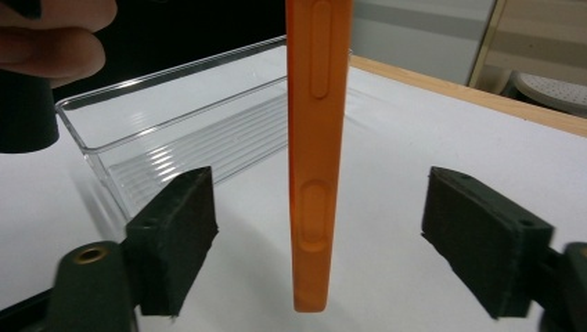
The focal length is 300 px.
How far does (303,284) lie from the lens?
95 millimetres

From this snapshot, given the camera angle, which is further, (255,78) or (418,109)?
(255,78)

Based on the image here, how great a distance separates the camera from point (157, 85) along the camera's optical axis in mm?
454

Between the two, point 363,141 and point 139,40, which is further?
point 139,40

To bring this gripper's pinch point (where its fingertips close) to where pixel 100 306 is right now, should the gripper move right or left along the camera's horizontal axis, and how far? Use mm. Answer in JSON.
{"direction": "left", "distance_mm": 40}

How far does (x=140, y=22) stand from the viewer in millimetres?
807

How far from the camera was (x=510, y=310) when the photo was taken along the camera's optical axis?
69 mm

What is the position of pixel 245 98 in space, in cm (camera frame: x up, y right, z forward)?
(9.0, -6.1, 39.8)

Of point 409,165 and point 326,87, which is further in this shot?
point 409,165

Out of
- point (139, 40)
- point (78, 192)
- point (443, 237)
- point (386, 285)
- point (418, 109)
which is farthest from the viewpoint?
point (139, 40)

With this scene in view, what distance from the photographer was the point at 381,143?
0.307 meters

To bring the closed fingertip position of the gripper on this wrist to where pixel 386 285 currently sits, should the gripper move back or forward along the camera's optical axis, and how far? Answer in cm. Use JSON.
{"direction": "forward", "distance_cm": 7.4}

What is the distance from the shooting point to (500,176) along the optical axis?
0.260 metres

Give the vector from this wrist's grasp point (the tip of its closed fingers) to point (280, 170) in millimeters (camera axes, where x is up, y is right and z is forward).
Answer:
(4, -20, 166)

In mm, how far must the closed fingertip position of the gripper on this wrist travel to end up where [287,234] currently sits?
116

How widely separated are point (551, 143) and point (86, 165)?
1.526 ft

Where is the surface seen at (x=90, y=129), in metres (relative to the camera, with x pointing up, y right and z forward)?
(0.045, -0.242, 0.358)

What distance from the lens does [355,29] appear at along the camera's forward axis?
1615mm

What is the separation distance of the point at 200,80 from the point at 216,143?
0.189 metres

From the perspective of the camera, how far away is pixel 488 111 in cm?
34.7

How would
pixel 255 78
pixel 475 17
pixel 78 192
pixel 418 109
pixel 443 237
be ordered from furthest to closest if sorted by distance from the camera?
pixel 475 17
pixel 255 78
pixel 418 109
pixel 78 192
pixel 443 237

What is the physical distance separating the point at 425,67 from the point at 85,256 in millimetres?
1607

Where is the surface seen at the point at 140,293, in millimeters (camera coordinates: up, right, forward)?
(-28, -34, 66)

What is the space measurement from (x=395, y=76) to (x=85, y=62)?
0.460m

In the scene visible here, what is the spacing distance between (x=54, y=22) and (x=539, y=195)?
31.7 centimetres

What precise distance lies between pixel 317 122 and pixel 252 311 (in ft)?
0.482

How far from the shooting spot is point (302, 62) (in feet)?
0.206
